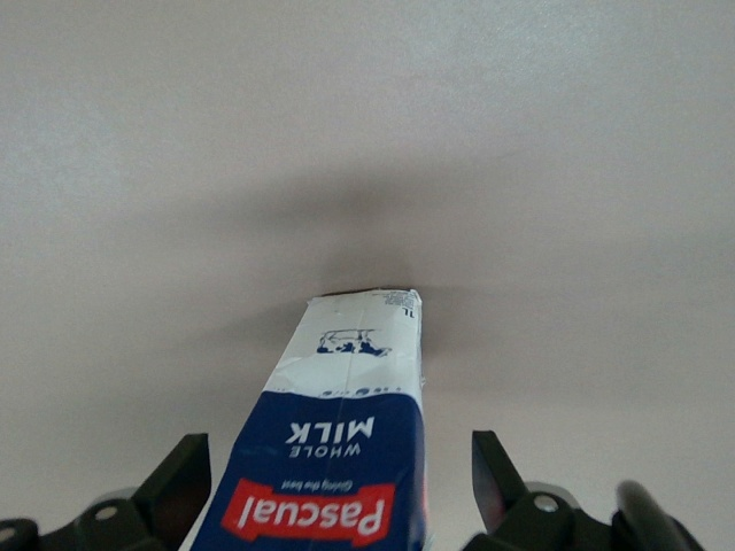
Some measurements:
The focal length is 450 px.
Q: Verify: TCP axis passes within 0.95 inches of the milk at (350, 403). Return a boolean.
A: True
